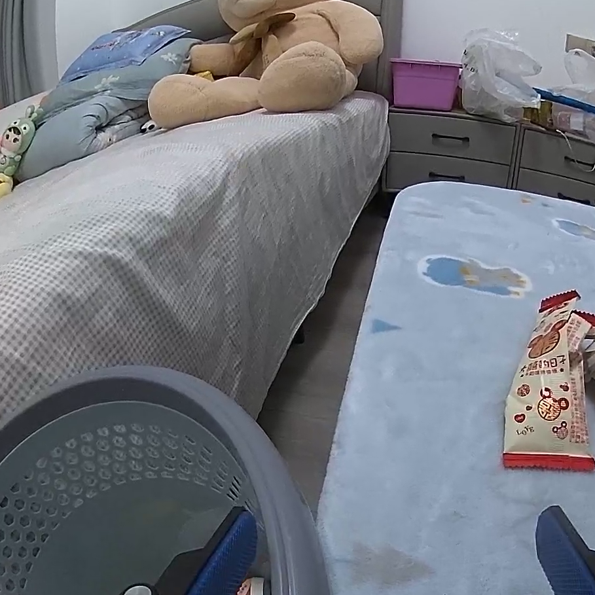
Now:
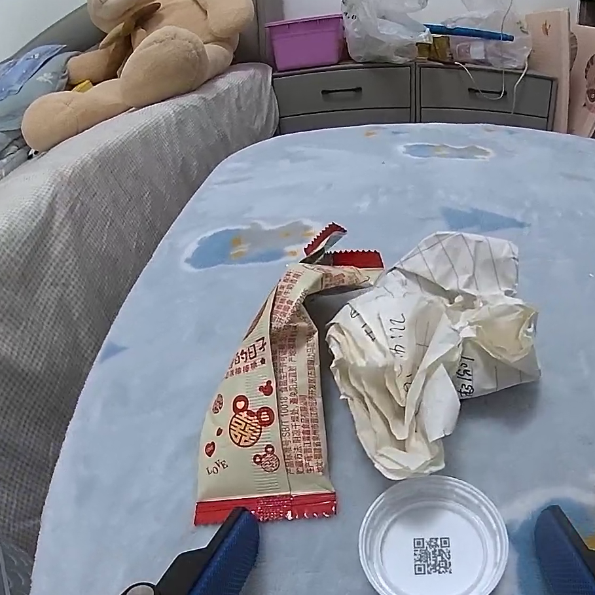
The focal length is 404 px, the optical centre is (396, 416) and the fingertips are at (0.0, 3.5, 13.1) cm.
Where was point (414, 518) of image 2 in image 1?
out of view
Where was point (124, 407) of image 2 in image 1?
[419, 372]
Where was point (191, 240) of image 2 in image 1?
[418, 258]
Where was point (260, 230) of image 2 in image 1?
[479, 267]
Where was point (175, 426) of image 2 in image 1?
[471, 397]
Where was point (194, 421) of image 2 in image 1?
[486, 397]
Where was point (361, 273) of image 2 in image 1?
[592, 326]
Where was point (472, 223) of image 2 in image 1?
out of view
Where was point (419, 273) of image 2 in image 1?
out of view
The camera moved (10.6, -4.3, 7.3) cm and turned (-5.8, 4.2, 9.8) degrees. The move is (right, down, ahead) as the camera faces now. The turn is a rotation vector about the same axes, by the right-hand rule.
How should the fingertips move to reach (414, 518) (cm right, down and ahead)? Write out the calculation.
In image 1: out of view, so can't triangulate
Depth by eye ≈ 11.6 cm
Right of the camera = (x − centre x) × depth / focal length = (414 − 396) × 11.6 / 404 = 0.5 cm
Down from the camera = (y − centre y) × depth / focal length = (518 − 416) × 11.6 / 404 = 2.9 cm
Offset = (right, down, depth) − fingertips = (0.5, 2.9, 11.6) − (0.0, 3.5, 13.1) = (0.5, -0.6, -1.5) cm
Would closing now pinch that exact spot? yes
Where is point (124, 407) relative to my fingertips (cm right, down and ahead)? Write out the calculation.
In image 1: (419, 372)
Lens distortion: too large to triangulate
Depth by eye ≈ 14.4 cm
Right of the camera ≈ -11.6 cm
Down from the camera ≈ -0.4 cm
Offset = (right, down, depth) − fingertips = (-11.6, -0.4, 14.4) − (0.0, 3.5, 13.1) = (-11.6, -3.9, 1.3) cm
Would closing now pinch that exact spot? no
